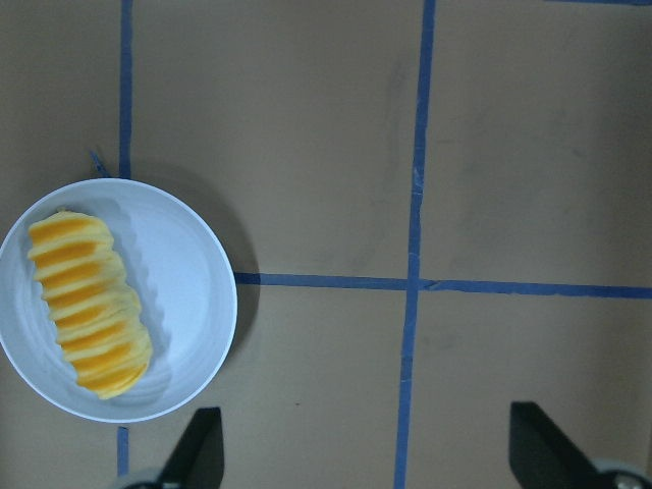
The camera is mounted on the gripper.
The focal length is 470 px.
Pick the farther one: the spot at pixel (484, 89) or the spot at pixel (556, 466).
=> The spot at pixel (484, 89)
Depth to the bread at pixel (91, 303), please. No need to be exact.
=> 365 millimetres
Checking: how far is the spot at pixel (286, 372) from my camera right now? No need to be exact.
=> 412 millimetres
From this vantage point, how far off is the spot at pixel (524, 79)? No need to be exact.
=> 384 millimetres
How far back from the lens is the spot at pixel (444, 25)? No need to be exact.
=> 381 millimetres
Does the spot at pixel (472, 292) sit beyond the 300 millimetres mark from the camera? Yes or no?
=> Yes
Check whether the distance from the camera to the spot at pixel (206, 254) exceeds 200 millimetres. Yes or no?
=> Yes
